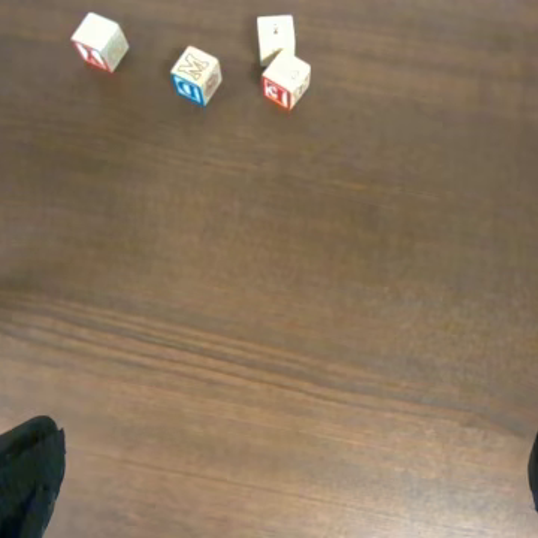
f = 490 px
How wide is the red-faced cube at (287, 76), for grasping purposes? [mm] ~36 mm.
